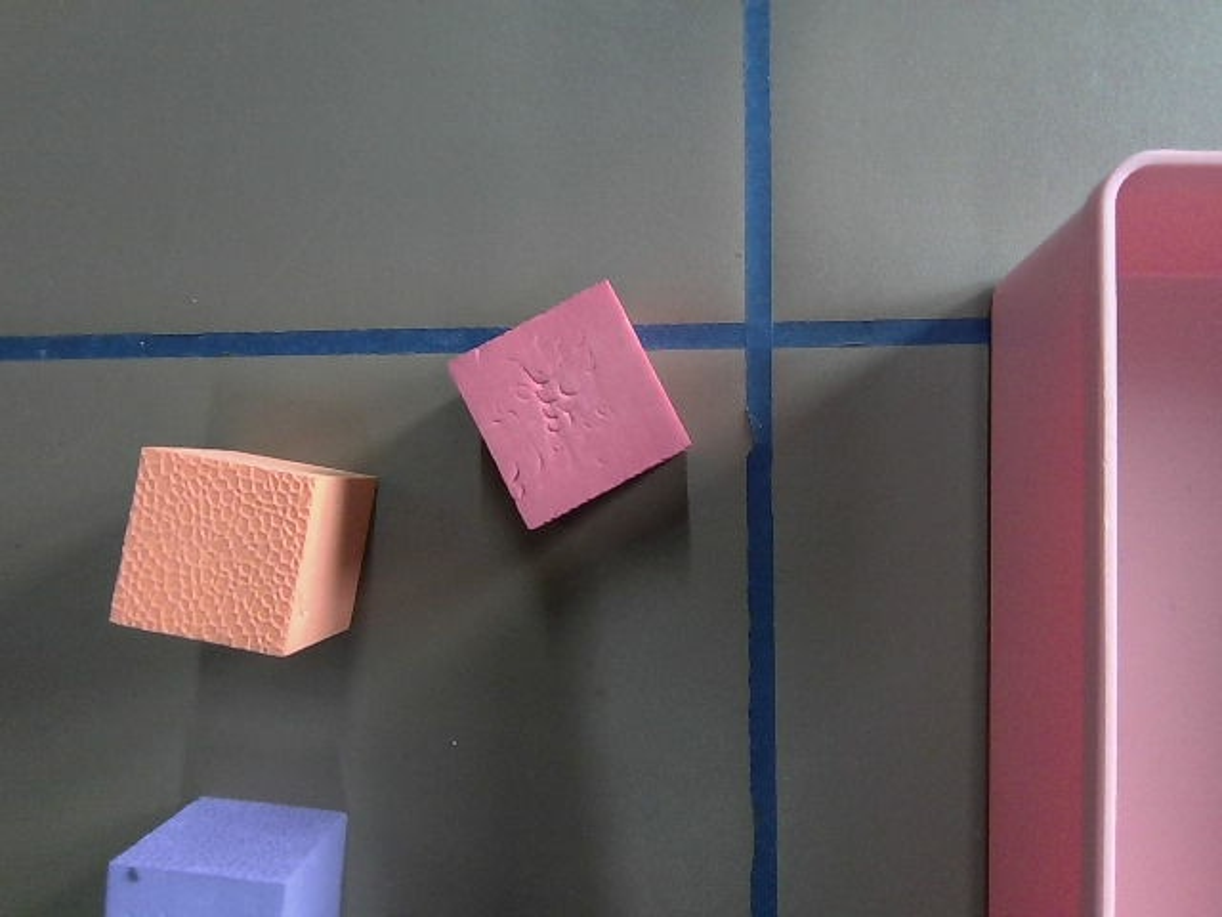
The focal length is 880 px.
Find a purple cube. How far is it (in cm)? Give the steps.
Location: (231, 862)
Edge pixels: (117, 856), (344, 856)
Size in pixels = 344 − 117 = 227 px
Physical size ≈ 7.9 cm
Depth = focal length × physical size ÷ size in pixels = 880 × 7.9 ÷ 227 = 30.6 cm
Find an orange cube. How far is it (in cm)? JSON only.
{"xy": [239, 545], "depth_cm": 28.9}
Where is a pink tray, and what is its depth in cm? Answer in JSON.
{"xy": [1070, 575], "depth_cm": 25.8}
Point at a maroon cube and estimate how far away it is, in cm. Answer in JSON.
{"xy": [569, 402], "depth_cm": 28.7}
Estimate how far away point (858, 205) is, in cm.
34.1
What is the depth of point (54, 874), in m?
0.353
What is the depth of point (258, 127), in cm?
35.4
